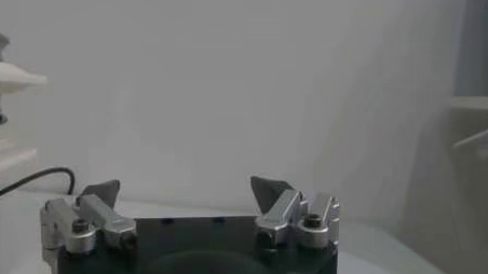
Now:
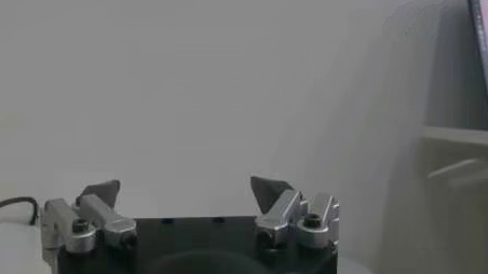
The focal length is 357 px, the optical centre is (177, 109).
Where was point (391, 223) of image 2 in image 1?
[416, 193]
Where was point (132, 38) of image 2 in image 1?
[157, 17]
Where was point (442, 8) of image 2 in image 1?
out of view
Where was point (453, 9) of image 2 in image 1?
out of view
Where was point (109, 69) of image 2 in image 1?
[136, 48]
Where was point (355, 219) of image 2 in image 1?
[379, 189]
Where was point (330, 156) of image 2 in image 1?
[354, 128]
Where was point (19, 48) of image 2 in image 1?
[53, 30]
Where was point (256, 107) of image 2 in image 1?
[279, 80]
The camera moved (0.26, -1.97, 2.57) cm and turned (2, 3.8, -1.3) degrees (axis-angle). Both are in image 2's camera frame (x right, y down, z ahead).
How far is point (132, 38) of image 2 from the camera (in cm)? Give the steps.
Match in image 1: (157, 17)
Lens distortion: small
Corrected for the turn = (157, 17) rotated by (-2, -3.8, 1.3) degrees = (135, 29)
Disparity in y = 29 - 38 = -9 px, too small to triangulate
Depth ≈ 53.9 cm
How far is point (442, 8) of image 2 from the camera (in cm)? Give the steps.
Match in image 1: out of view, so can't triangulate
Depth ≈ 61.3 cm
